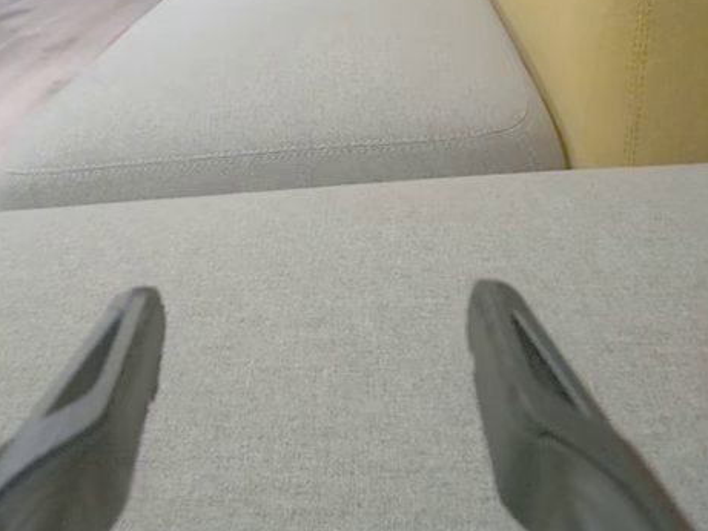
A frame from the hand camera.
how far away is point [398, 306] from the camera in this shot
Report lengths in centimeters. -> 35.6
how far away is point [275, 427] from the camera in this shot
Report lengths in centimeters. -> 29.5
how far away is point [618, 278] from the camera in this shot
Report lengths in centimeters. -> 36.3
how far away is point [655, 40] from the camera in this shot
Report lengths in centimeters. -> 56.4
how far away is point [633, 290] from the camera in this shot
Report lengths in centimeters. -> 35.2
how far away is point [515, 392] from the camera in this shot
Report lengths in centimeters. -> 9.1
